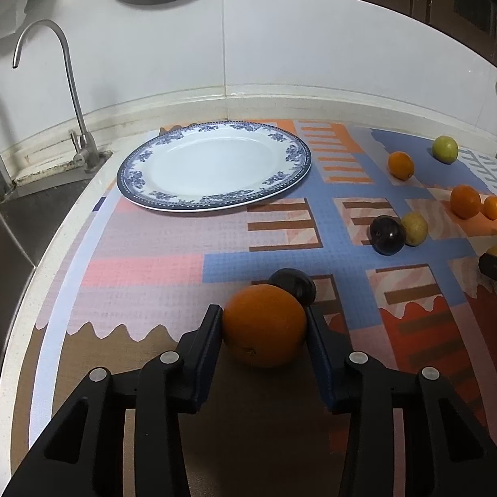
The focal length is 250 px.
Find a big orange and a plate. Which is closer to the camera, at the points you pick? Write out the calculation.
Big orange: pixel (262, 320), depth ≈ 9.6 cm
Plate: pixel (197, 168), depth ≈ 25.3 cm
Comparison: 9.6 < 25.3
Answer: big orange
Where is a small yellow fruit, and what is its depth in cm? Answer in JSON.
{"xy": [415, 224], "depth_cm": 16.6}
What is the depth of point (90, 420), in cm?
4.2
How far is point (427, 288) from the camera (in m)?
0.15
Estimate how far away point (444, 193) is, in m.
0.24
